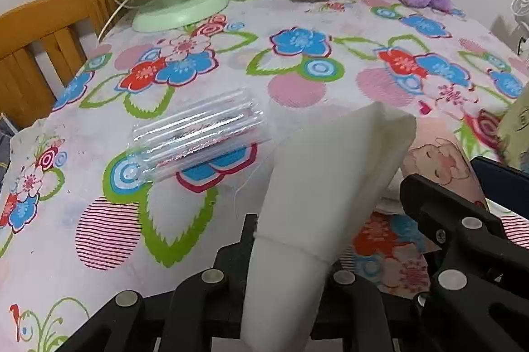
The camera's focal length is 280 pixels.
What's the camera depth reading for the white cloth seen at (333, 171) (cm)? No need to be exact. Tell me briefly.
Somewhere near 7 cm.

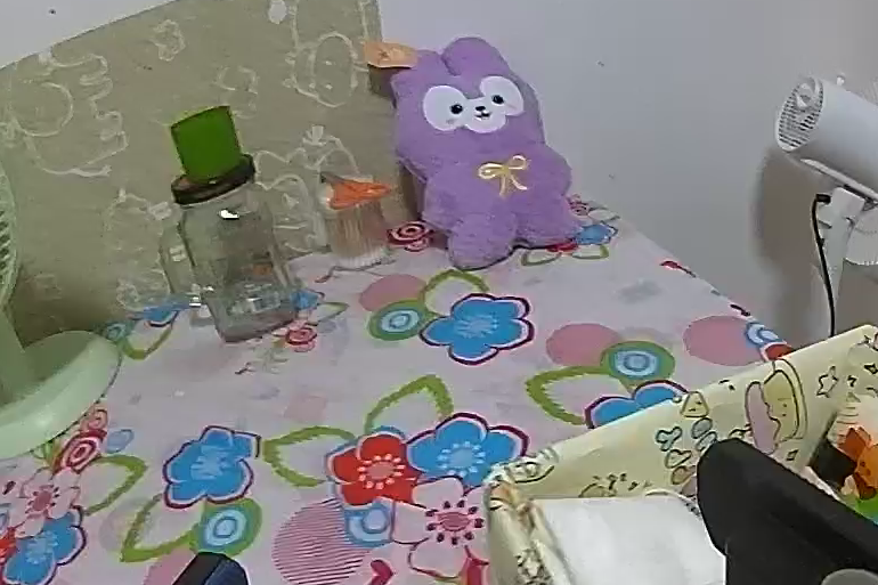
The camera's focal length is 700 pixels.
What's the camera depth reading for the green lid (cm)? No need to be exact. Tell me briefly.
Somewhere near 48 cm.

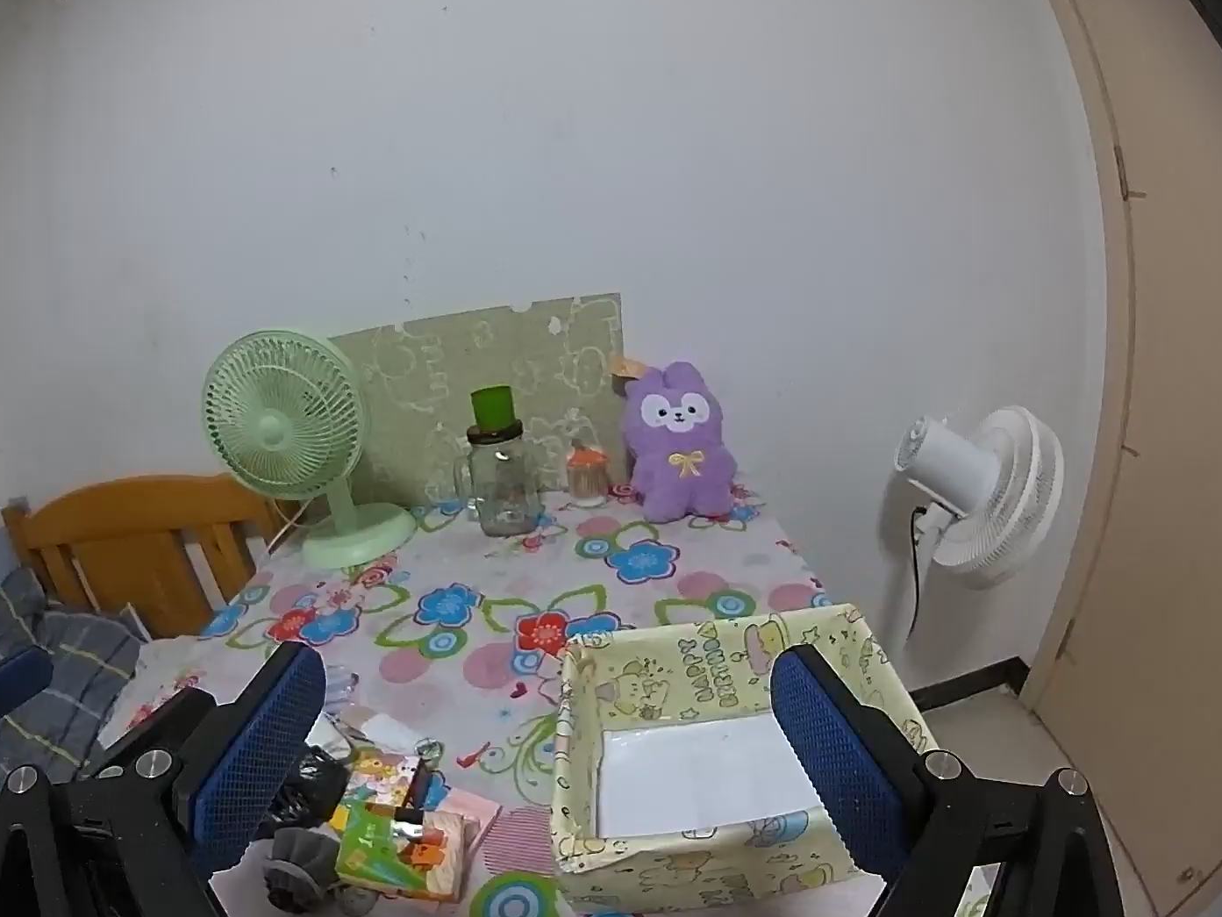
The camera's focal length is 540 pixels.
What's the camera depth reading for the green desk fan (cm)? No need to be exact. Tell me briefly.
Somewhere near 56 cm.

